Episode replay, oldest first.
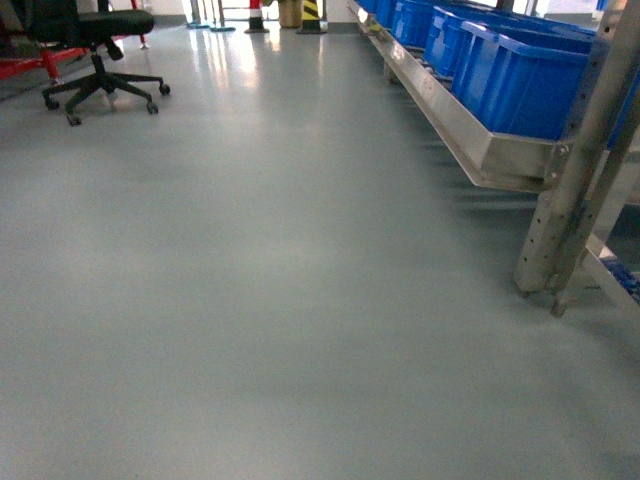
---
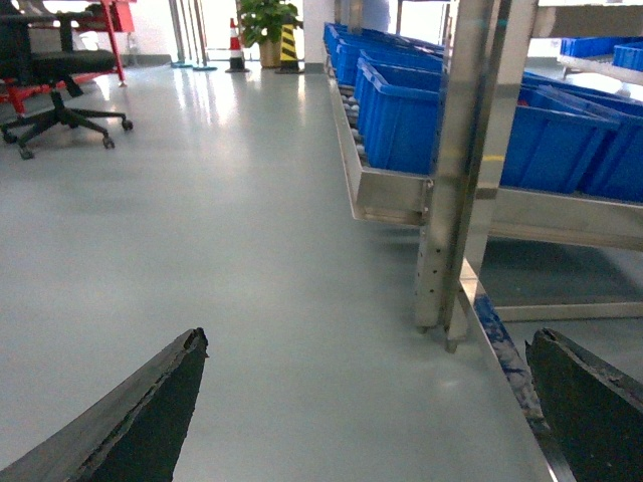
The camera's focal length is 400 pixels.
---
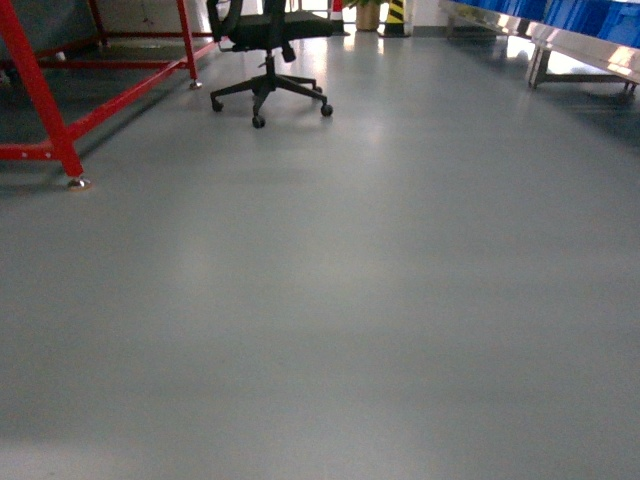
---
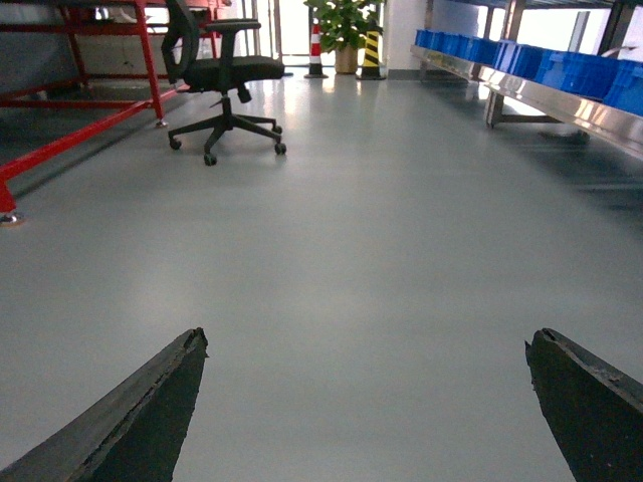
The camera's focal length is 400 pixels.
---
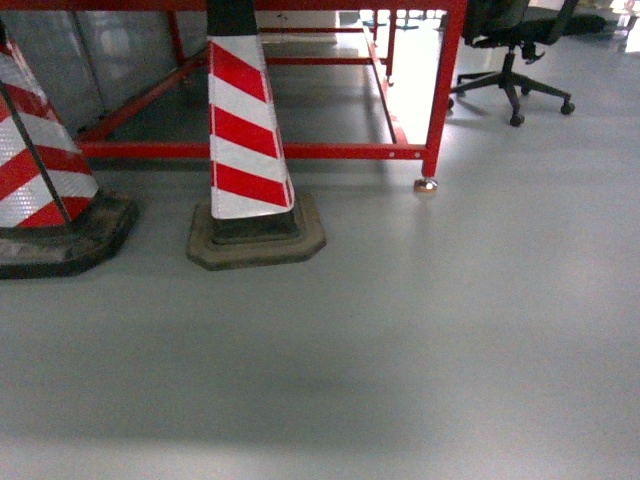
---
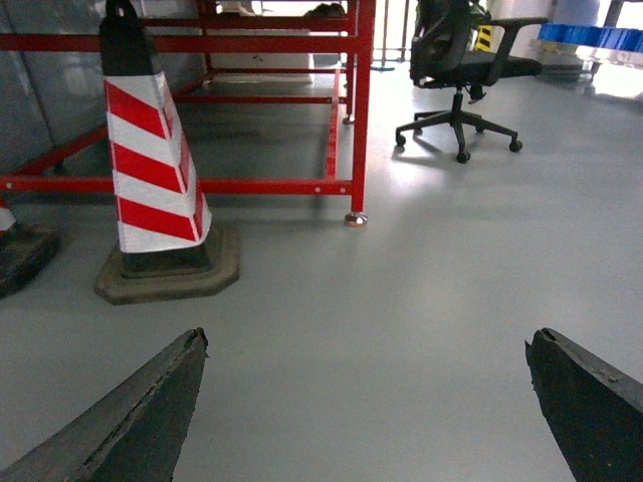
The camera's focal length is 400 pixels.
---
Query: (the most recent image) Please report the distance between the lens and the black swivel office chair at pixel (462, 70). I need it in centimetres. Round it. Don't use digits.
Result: one hundred seventy-eight centimetres
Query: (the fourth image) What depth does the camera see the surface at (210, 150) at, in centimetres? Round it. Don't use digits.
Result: two hundred sixteen centimetres
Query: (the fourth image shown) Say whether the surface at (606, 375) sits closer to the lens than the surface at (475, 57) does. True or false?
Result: true
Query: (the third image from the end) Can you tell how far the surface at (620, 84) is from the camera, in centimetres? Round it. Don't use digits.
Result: one hundred thirty-nine centimetres
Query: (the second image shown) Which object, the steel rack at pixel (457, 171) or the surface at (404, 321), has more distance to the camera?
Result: the surface at (404, 321)
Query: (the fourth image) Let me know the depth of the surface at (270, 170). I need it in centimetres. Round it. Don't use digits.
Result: one hundred ninety centimetres
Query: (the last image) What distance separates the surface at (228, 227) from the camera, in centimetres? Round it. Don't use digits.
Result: one hundred twenty-eight centimetres
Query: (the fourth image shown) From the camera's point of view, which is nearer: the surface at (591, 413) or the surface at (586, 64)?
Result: the surface at (591, 413)
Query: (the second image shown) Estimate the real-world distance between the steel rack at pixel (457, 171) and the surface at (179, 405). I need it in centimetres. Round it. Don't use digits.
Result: sixty-nine centimetres
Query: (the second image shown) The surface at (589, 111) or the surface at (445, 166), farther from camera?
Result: the surface at (589, 111)
